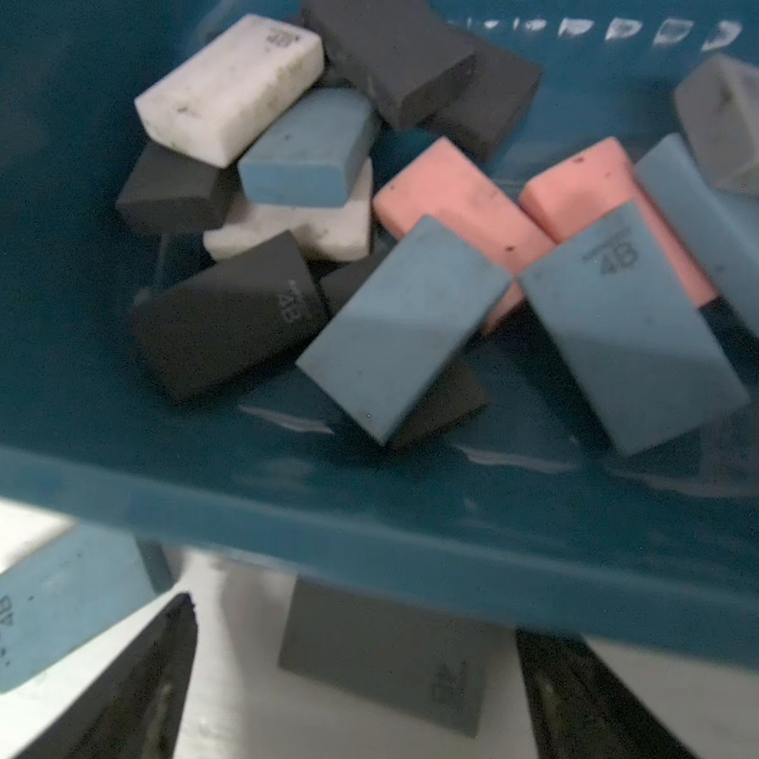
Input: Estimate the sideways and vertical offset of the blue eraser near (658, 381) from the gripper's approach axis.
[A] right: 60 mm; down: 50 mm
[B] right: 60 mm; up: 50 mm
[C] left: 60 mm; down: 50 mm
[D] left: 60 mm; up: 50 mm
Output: [B] right: 60 mm; up: 50 mm
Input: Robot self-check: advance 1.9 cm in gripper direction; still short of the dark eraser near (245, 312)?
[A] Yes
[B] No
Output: [A] Yes
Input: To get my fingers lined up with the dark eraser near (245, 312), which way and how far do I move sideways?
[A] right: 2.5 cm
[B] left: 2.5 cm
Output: [B] left: 2.5 cm
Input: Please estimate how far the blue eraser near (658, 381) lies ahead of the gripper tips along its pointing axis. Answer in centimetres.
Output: 1.3 cm
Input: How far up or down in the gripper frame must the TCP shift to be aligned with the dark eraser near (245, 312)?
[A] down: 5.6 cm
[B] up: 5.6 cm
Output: [B] up: 5.6 cm
